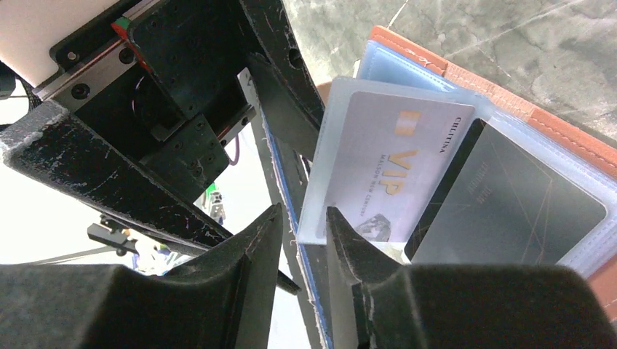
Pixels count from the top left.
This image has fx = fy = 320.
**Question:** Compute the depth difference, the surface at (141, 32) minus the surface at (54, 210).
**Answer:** Approximately -226.1 cm

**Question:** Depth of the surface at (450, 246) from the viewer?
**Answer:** Approximately 14.2 cm

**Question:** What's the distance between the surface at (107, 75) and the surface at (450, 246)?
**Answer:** Approximately 15.5 cm

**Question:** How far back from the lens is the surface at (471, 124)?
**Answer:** Approximately 12.9 cm

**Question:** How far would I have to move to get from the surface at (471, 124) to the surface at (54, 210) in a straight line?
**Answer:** Approximately 304.5 cm

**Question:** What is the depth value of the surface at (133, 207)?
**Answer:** Approximately 11.3 cm

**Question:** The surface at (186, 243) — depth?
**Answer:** Approximately 12.7 cm

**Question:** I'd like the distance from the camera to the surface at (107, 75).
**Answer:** Approximately 11.3 cm

